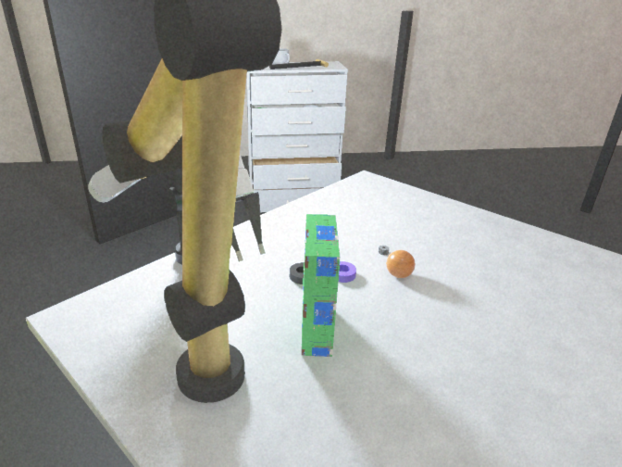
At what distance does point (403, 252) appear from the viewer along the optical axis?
110.4 centimetres

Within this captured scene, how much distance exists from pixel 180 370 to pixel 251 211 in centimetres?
31.1

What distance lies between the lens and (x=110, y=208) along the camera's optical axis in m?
2.338

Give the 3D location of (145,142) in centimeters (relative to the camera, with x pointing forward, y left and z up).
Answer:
(64.5, 23.5, 12.9)

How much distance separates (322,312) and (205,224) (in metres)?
0.323

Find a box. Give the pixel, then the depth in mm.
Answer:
(319,284), 807 mm

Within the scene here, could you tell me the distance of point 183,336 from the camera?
2.364 ft

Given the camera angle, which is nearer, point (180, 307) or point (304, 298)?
point (180, 307)

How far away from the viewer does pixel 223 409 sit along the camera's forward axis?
2.524ft

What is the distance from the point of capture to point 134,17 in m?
2.093

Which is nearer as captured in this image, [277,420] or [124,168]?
[124,168]

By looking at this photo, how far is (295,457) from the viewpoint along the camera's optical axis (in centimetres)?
70.2

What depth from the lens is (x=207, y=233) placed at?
24.00 inches

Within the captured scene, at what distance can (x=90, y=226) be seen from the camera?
252.8cm

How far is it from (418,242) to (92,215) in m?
1.737

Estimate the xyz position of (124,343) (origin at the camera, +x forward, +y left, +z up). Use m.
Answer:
(0.889, 0.367, -0.216)

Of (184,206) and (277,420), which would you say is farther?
(277,420)

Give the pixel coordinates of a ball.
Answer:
[400,263]

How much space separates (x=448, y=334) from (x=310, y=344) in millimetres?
289
